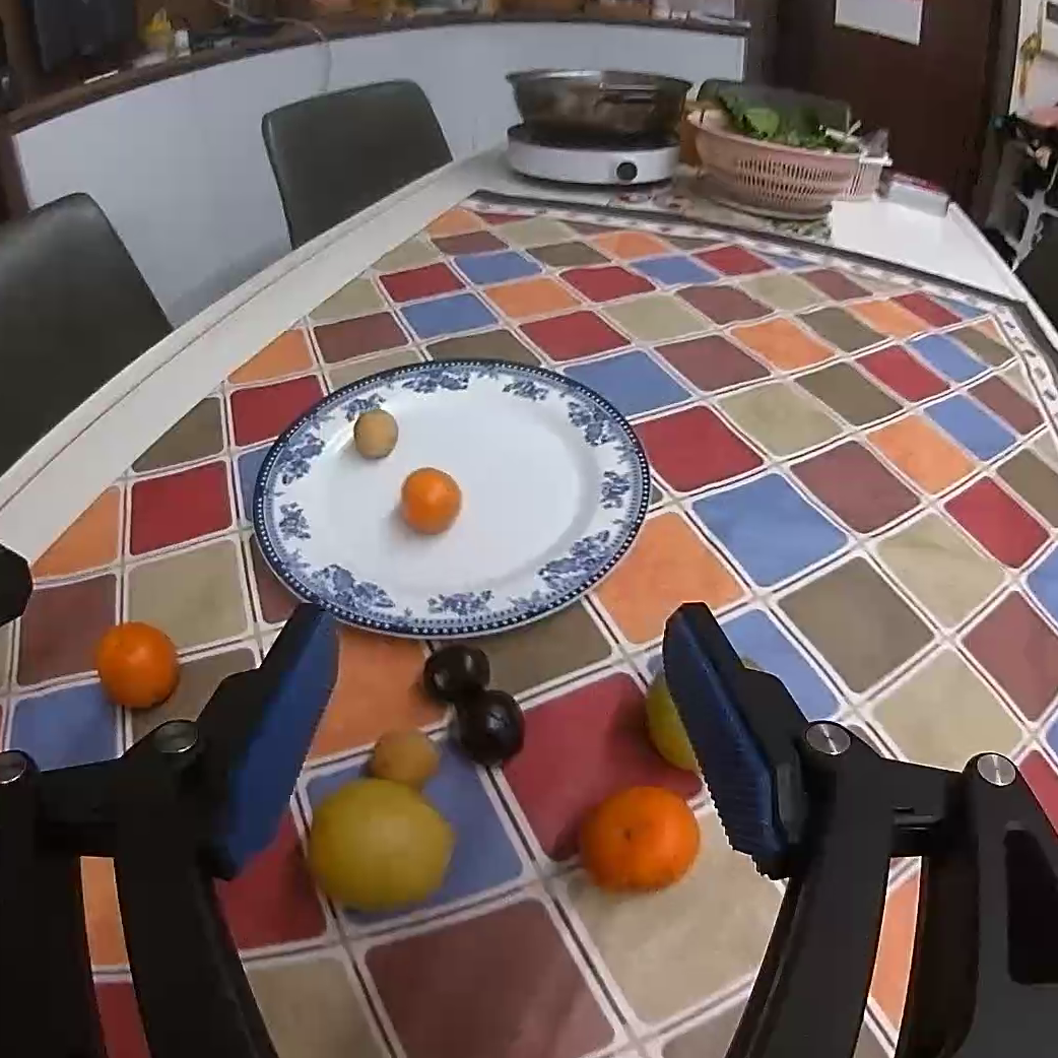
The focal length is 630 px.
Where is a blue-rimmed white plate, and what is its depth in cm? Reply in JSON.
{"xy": [550, 467], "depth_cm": 35.9}
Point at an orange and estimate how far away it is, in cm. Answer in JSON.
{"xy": [641, 835], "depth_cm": 17.3}
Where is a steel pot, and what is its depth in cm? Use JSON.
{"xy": [555, 101], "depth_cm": 75.2}
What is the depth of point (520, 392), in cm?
40.8
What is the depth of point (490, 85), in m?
1.909
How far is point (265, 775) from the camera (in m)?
0.077
